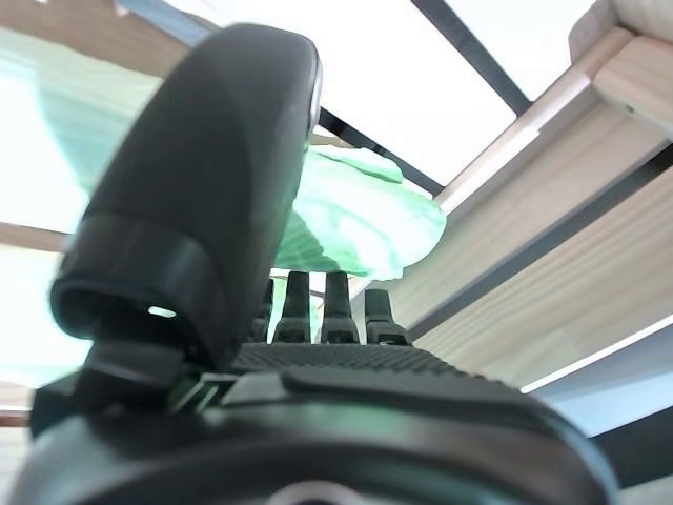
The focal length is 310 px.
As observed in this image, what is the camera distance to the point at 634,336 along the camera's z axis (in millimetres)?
150

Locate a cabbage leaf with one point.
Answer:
(358,216)
